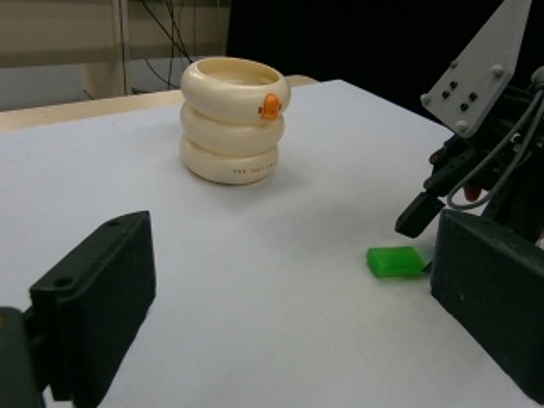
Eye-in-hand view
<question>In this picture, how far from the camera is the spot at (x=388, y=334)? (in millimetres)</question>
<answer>It's 252 millimetres away.</answer>
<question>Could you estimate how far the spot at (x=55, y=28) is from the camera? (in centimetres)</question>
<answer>Roughly 141.5 centimetres.</answer>
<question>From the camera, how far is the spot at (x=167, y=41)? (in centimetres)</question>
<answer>The camera is 170.3 centimetres from the spot at (x=167, y=41).</answer>
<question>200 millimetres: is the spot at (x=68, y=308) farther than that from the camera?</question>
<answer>no</answer>
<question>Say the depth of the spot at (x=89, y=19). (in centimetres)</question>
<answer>Roughly 147.7 centimetres.</answer>
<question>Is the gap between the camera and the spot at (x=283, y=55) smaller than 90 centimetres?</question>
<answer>no</answer>
